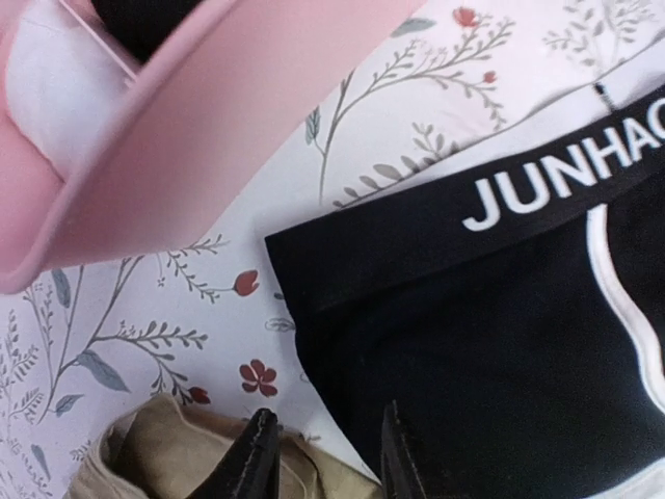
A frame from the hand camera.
> How far away does the spot at (151, 334) sit from the point where this was shot?
(a) 2 inches
(b) 4 inches
(c) 6 inches
(d) 1 inch
c
> Quick one: depth of the spot at (605, 379)?
(a) 8 inches
(b) 15 inches
(c) 4 inches
c
> Checking: how far is the spot at (307, 86) from my camera right now?
(a) 9 inches
(b) 2 inches
(c) 1 inch
(d) 4 inches
d
> How far is the spot at (354, 177) located from the spot at (229, 202)? (Unit: inches)
2 inches
> i need the depth for the spot at (280, 137)
(a) 3 inches
(b) 5 inches
b
> distance camera the spot at (229, 202)
(a) 8 inches
(b) 3 inches
(c) 5 inches
(d) 2 inches
c
> How far away from the viewer does the spot at (577, 84) sit?
(a) 9 inches
(b) 1 inch
(c) 2 inches
(d) 4 inches
d
> How far is the spot at (354, 177) from where the picture was taken?
(a) 5 inches
(b) 3 inches
a
